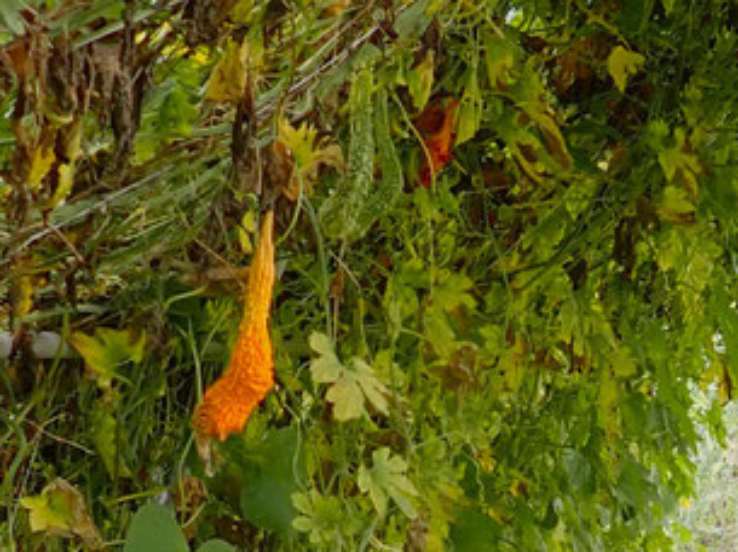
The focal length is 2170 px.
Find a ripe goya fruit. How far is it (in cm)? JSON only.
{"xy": [245, 352], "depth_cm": 157.5}
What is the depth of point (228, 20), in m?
1.588
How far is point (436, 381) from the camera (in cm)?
221.8
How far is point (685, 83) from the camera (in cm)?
238.8
